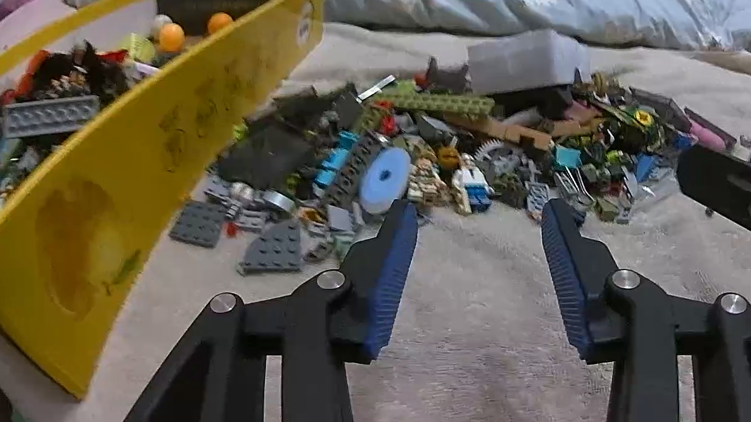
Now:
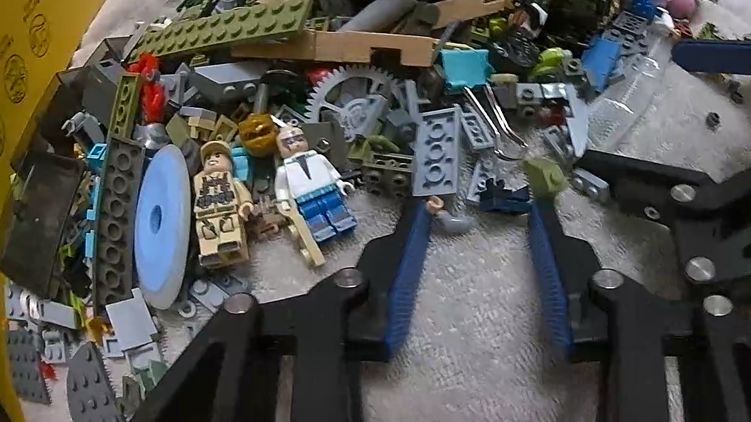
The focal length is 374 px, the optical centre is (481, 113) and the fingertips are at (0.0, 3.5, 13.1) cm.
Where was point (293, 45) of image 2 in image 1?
[479, 122]
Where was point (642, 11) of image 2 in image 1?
[679, 146]
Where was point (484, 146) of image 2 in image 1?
[573, 193]
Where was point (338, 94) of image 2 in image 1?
[493, 153]
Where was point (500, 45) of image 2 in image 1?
[587, 149]
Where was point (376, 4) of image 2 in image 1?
[520, 114]
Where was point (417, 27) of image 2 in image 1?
[542, 131]
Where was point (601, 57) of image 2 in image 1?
[643, 165]
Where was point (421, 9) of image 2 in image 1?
[545, 123]
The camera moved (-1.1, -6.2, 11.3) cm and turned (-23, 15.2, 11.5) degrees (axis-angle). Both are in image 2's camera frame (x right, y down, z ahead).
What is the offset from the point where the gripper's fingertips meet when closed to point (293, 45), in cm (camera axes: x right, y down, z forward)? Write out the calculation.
Same point in image 1: (479, 122)
Lens distortion: too large to triangulate
Estimated depth ≈ 12.0 cm
Right of the camera ≈ -6.7 cm
Down from the camera ≈ -2.4 cm
From the fingertips = (right, down, depth) - fingertips = (-6.7, -2.4, 12.0) - (0.0, 3.5, 13.1) = (-6.7, -5.9, -1.1) cm
If I closed now, would that point be between the fingertips? no
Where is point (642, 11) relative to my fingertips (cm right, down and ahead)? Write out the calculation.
Same point in image 1: (679, 146)
Lens distortion: too large to triangulate
Estimated depth ≈ 19.9 cm
Right of the camera ≈ 9.5 cm
Down from the camera ≈ -6.0 cm
From the fingertips = (right, down, depth) - fingertips = (9.5, -6.0, 19.9) - (0.0, 3.5, 13.1) = (9.5, -9.5, 6.8) cm
If I closed now, would that point be between the fingertips? no
